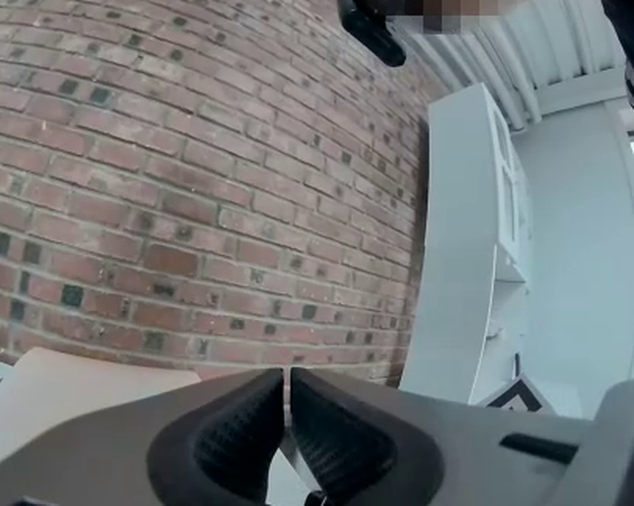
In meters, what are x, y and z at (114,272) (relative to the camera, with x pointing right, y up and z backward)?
(-0.398, -0.039, -0.369)

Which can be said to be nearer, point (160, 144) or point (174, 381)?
point (174, 381)

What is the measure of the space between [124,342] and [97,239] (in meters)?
0.22

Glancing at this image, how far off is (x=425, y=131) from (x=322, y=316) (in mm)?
1034

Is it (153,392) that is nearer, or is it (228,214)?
(153,392)

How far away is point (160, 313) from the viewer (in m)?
0.42

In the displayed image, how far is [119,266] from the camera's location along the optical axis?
14.76 inches

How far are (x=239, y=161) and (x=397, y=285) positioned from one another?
696 mm

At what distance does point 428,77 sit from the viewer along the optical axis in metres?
1.21

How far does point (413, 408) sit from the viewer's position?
0.07 metres

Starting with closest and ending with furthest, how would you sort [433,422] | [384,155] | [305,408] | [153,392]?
1. [433,422]
2. [305,408]
3. [153,392]
4. [384,155]

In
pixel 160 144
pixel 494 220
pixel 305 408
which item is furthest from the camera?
pixel 494 220

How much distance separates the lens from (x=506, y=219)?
0.73 meters

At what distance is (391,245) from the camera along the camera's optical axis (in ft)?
2.83

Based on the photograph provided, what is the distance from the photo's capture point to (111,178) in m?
0.36

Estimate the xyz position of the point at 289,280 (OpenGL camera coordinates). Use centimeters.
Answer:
(-7.0, -7.1, -60.8)

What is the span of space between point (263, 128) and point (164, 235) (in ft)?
1.21

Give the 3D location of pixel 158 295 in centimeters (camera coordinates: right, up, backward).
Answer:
(-32.5, -9.0, -41.9)

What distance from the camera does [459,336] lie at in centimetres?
69.2

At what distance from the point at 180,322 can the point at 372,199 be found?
692 mm

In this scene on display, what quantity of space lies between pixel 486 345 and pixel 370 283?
35.97 inches

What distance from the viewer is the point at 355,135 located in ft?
2.53
